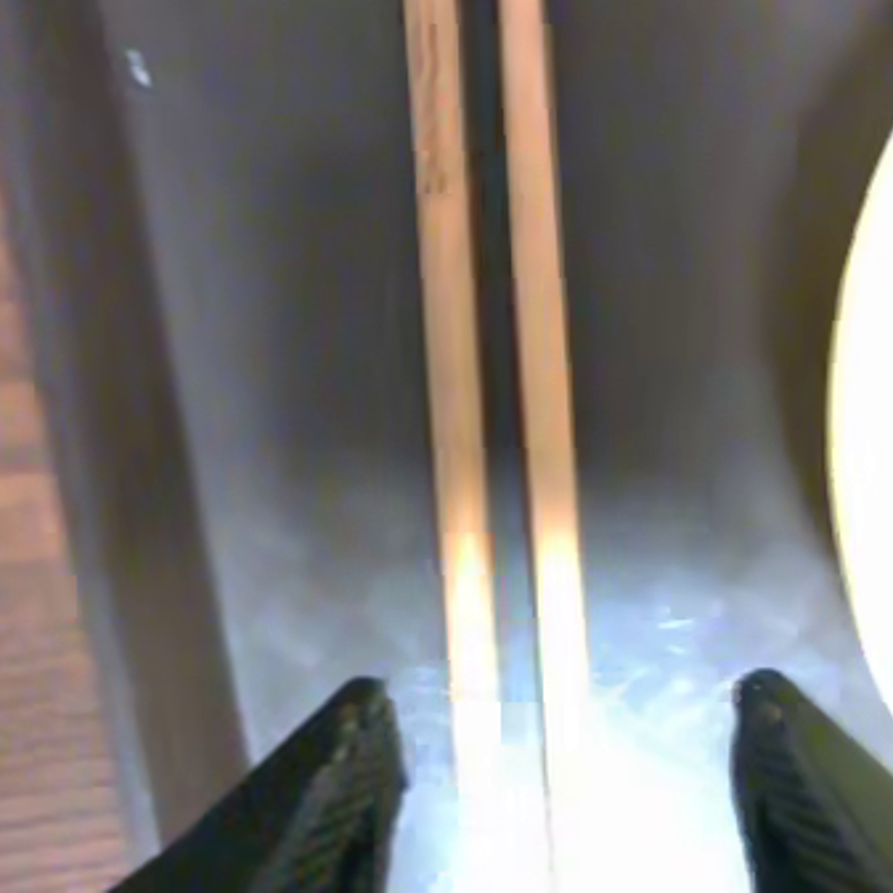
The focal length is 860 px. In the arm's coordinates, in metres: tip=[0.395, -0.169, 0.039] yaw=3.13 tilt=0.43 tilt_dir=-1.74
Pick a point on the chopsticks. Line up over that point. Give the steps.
Chopsticks: at (457, 340)
Where the gripper would land: (522, 619)
Offset right in the picture ≈ -0.012 m
Offset up in the picture ≈ 0.045 m
Picture right, in the arm's axes = (cos(yaw), sin(yaw)) = (cos(3.13), sin(3.13)) = (-1.000, 0.012)
Picture up, in the arm's axes = (-sin(yaw), cos(yaw)) = (-0.012, -1.000)
Move = offset right · picture right + offset up · picture up = -0.012 · (-1.000, 0.012) + 0.045 · (-0.012, -1.000) = (0.011, -0.045) m
Goal = tip + move = (0.395, -0.169) + (0.011, -0.045) = (0.406, -0.214) m
Distance to move = √(0.011² + (-0.045)²) = 0.046 m
Lined up before moving (within 0.02 m)? 0.046 ≥ 0.02, so no
